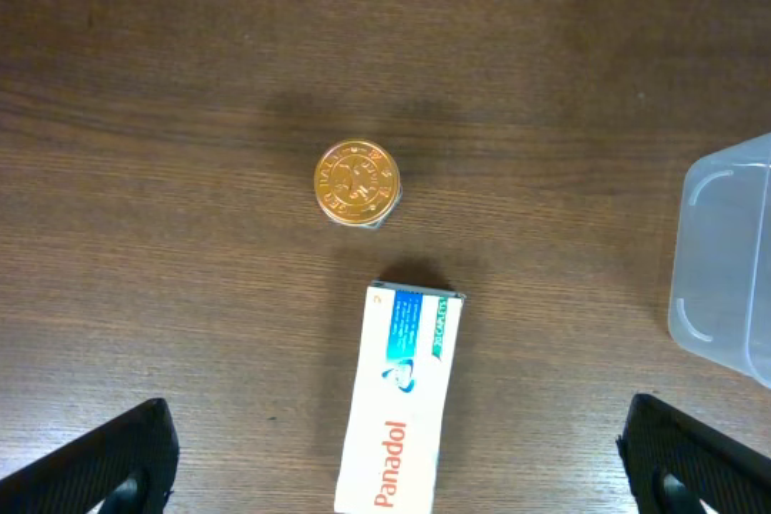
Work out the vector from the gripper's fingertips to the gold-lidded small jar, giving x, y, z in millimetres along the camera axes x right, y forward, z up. (-21, 117, 73)
